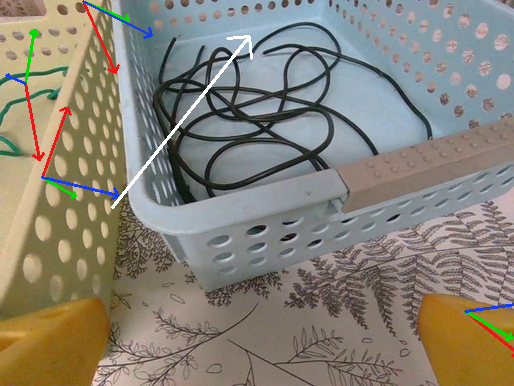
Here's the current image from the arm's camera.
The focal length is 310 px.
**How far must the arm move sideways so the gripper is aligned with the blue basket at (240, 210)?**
left by 0.7 centimetres

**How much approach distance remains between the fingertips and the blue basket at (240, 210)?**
1.3 centimetres

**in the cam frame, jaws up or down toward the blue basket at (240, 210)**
up

